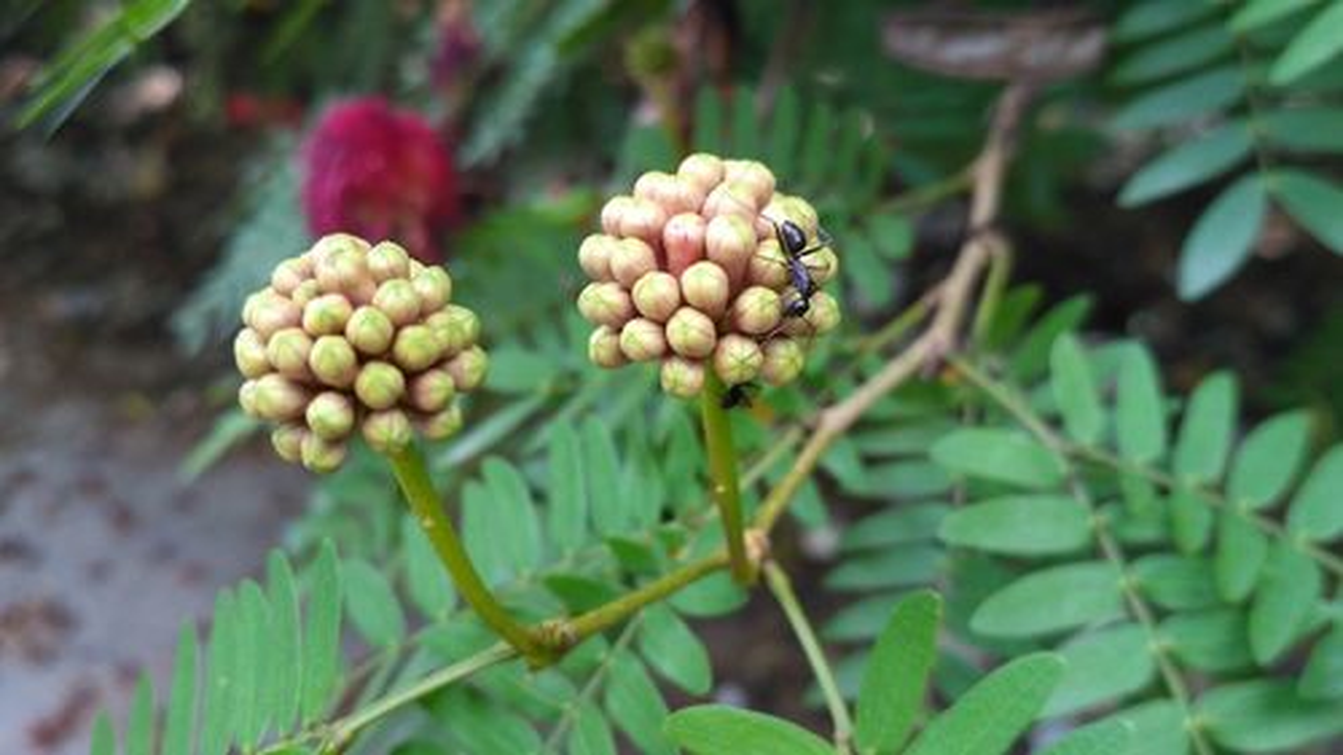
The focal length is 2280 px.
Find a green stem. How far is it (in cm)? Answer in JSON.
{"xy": [457, 554], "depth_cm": 19.5}
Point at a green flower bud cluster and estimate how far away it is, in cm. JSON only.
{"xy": [705, 278], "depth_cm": 18.3}
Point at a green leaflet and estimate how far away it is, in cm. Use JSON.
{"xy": [898, 673], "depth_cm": 19.2}
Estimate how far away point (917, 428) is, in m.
0.269
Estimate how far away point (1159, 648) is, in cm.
22.8
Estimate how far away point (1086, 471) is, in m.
0.253
